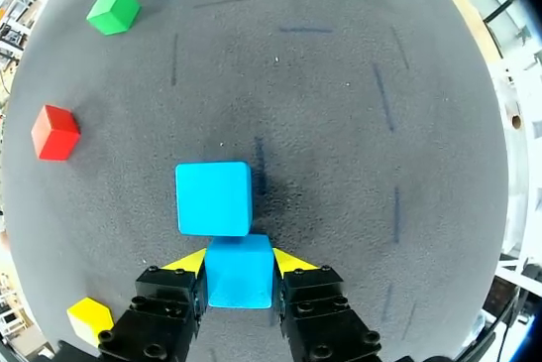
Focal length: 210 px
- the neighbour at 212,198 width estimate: 0.031 m.
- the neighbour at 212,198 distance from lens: 0.083 m.
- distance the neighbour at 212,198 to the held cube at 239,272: 0.034 m.
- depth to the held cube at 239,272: 0.084 m.
